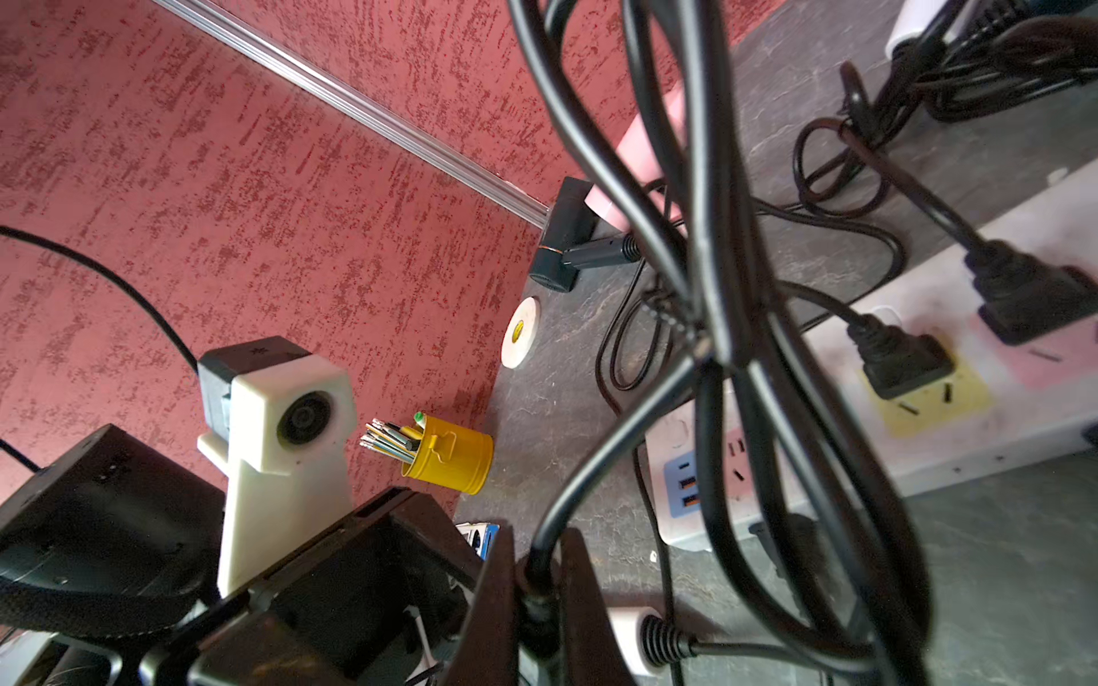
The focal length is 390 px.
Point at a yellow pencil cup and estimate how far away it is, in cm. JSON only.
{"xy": [452, 463], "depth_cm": 58.0}
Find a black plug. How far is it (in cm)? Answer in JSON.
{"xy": [905, 361], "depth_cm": 15.4}
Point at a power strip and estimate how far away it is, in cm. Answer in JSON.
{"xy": [951, 434], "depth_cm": 14.8}
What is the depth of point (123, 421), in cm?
54.0
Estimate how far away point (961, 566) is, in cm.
15.4
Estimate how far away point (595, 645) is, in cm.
6.2
